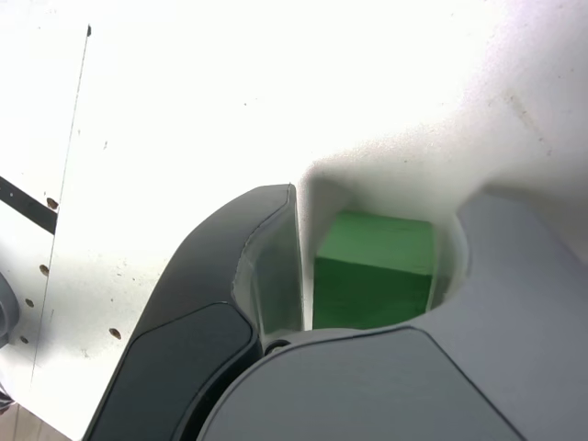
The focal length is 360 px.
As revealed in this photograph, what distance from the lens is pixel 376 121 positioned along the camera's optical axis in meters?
0.138

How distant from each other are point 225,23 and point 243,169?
0.060m

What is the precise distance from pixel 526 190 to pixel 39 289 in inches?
12.53

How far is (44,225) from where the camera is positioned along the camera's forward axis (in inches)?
9.15

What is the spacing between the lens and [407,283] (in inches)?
4.50

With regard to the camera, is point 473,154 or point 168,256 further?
point 168,256

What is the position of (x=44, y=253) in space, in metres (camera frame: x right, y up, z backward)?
(-0.171, -0.022, -0.247)

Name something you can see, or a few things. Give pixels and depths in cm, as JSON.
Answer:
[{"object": "green cube", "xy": [372, 271], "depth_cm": 11.7}, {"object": "worktop", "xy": [185, 111], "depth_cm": 16.2}]

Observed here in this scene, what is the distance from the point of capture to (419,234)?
0.137m

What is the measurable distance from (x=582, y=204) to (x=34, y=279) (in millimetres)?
331

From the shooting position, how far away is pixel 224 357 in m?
0.064

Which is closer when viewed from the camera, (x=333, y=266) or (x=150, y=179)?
(x=333, y=266)

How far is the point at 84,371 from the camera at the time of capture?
0.305m

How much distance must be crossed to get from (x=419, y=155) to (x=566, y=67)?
0.051 metres

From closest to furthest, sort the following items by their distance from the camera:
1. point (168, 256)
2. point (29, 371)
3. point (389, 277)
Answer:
1. point (389, 277)
2. point (168, 256)
3. point (29, 371)

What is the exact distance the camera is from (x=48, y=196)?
218 mm

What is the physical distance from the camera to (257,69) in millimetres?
143

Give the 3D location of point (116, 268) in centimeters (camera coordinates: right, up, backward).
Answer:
(-11.2, -3.1, -22.8)
